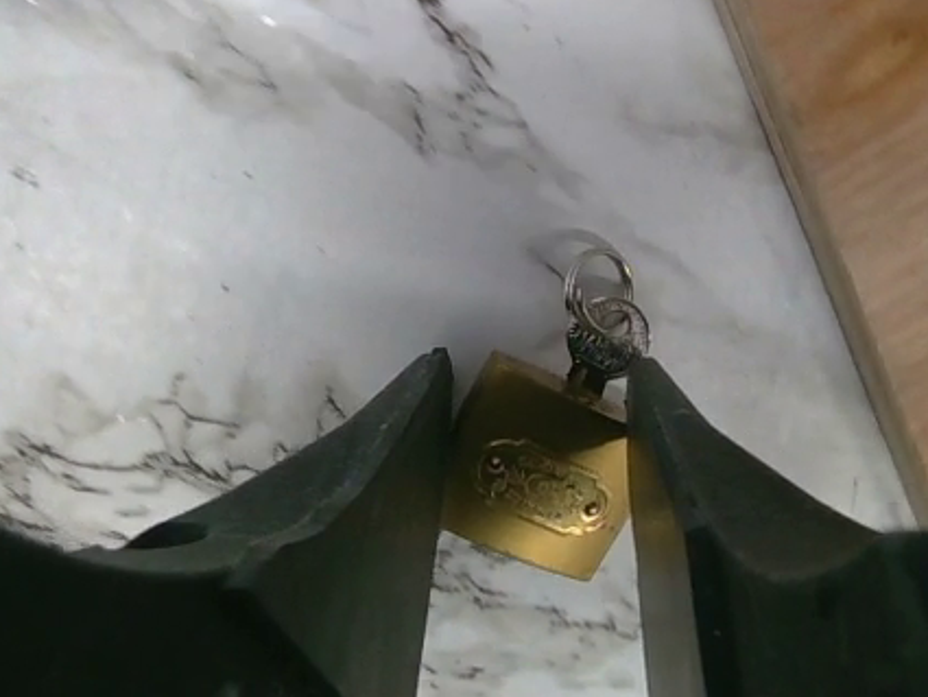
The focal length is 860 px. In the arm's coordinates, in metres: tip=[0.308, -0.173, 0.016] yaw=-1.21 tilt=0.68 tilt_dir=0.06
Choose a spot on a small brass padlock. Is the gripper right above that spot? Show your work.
Small brass padlock: pixel (538, 479)
Where the gripper would land: (539, 378)
Offset right in the image ≈ -0.002 m
Offset up in the image ≈ -0.016 m
Image right, in the arm's axes = (cos(yaw), sin(yaw)) = (cos(-1.21), sin(-1.21)) = (0.353, -0.936)
Image up, in the arm's axes = (-sin(yaw), cos(yaw)) = (0.936, 0.353)
Move = offset right · image right + offset up · image up = -0.002 · (0.353, -0.936) + (-0.016) · (0.936, 0.353) = (-0.016, -0.004) m
Target = tip + move = (0.308, -0.173) + (-0.016, -0.004) = (0.292, -0.177) m
Length of the move = √((-0.016)² + (-0.004)²) = 0.016 m
Lined up (within 0.02 m)? 0.016 < 0.02, so yes
